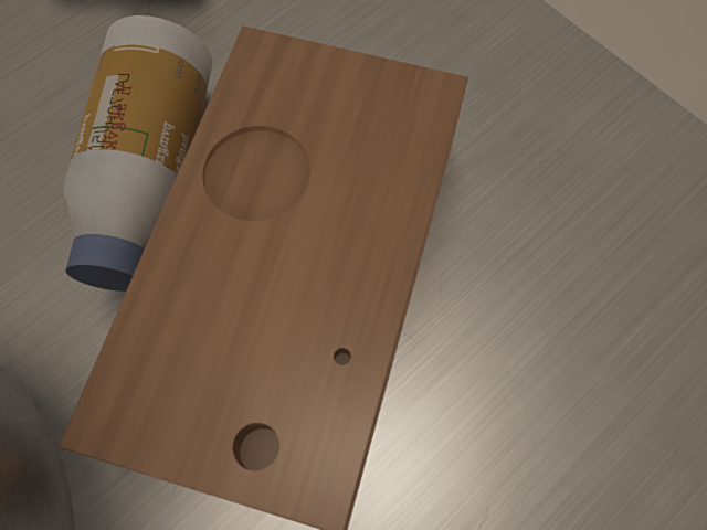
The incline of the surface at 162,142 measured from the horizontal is 47 degrees.
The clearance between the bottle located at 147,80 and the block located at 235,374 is 6 millimeters.
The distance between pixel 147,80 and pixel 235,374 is 132 millimeters.
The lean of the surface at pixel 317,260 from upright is 90 degrees.
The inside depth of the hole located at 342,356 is 8 millimeters.
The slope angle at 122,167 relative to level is 15 degrees.
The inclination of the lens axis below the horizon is 69 degrees.
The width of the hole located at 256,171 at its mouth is 41 millimeters.
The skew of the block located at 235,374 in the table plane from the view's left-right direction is 74 degrees.
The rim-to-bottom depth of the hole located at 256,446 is 15 millimeters.
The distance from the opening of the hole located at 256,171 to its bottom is 3 millimeters.
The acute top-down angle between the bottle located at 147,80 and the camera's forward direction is 7 degrees.
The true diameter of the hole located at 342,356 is 6 millimeters.
